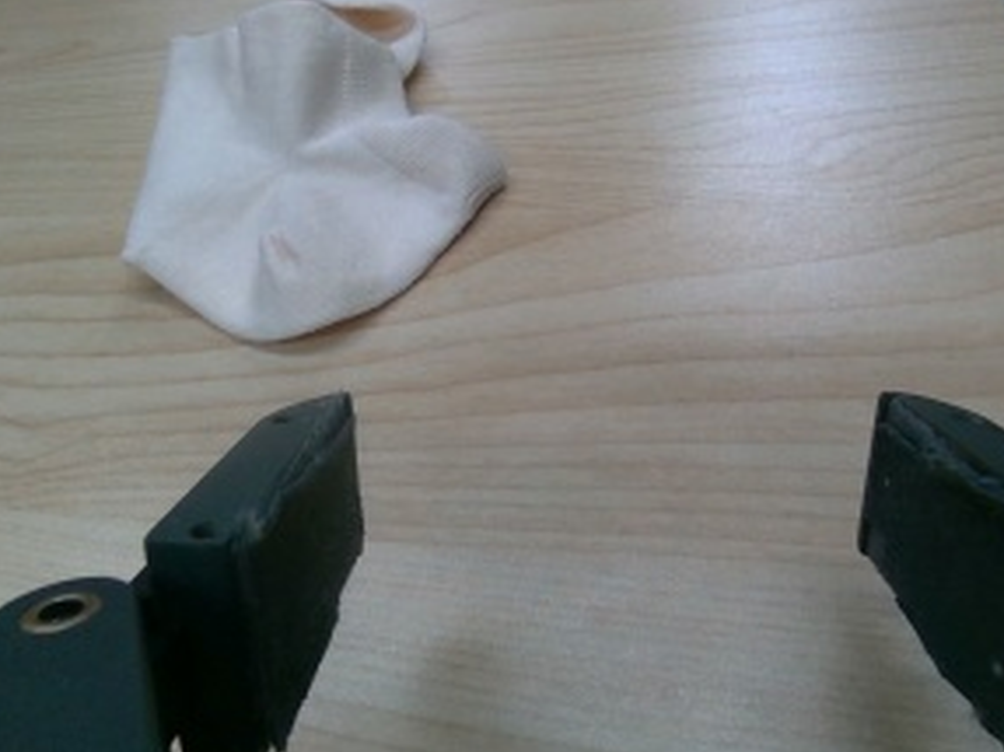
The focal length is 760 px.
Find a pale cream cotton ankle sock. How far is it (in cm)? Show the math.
Position in the image: (313, 190)
Edges: (132, 230), (418, 116)
Span in the image = √((418 - 132)² + (230 - 116)²) = 308 px
Physical span ≈ 7.4 cm
Depth = focal length × physical span / span in the image = 760 × 7.4 / 308 = 18.3 cm
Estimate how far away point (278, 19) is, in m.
0.195
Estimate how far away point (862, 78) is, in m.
0.188
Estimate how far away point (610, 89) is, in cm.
20.2
